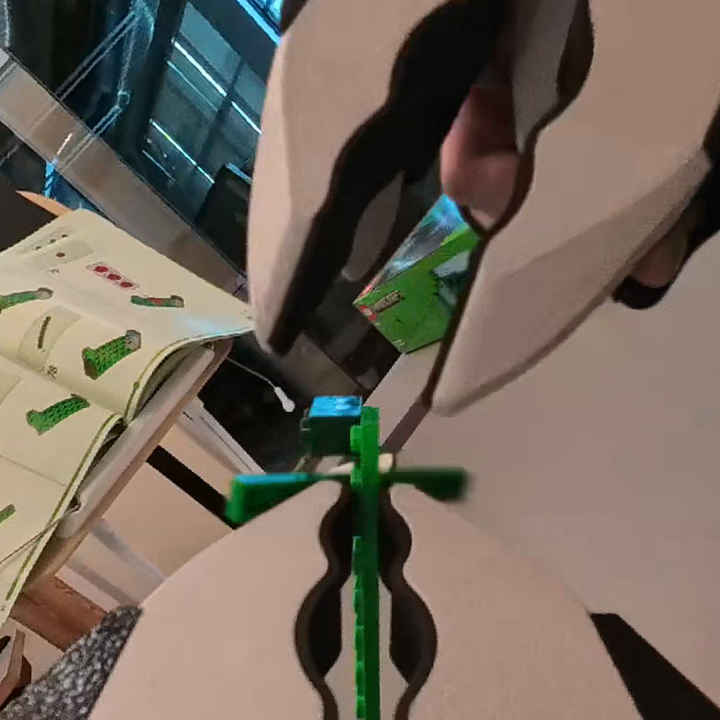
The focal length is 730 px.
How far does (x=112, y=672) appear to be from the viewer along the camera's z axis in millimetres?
79

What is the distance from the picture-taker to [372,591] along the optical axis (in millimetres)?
138

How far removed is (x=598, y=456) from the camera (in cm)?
35.2

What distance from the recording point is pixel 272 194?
0.444 ft

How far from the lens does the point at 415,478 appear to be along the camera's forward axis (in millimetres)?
142

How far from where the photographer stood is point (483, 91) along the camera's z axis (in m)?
0.19

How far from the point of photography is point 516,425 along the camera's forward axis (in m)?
0.45
